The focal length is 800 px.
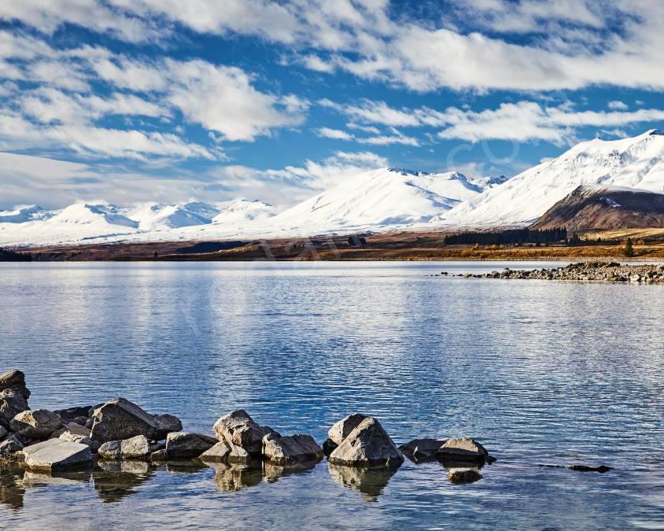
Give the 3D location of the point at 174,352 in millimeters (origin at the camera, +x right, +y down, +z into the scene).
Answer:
(-9439, 5232, 48654)

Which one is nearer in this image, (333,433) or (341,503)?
(341,503)

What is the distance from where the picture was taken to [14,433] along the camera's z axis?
2672cm

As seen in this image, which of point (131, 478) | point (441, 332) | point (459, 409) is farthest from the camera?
point (441, 332)

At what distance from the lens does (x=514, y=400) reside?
32.0 metres

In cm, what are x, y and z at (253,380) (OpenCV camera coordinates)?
(-369, 543, 3832)

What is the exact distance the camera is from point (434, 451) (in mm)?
24092

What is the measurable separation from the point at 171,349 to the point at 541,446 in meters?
30.2

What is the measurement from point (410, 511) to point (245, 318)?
176 ft

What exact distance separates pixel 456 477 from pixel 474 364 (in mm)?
20617

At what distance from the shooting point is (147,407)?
32163 mm

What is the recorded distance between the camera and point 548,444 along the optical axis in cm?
2517

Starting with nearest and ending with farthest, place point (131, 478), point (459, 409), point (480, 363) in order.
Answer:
1. point (131, 478)
2. point (459, 409)
3. point (480, 363)

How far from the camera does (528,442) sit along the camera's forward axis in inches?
1003

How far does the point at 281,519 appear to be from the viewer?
19.0m

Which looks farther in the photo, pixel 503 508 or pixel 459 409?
pixel 459 409

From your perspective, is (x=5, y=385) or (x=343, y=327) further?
(x=343, y=327)

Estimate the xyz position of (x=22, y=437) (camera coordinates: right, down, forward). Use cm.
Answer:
(-1022, 569, 2705)

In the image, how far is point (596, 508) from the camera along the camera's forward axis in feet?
62.6

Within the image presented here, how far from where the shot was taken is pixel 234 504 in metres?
20.2

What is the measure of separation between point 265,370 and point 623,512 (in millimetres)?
24448

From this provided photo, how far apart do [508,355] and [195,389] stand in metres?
18.3

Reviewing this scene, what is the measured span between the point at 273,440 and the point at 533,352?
25178mm
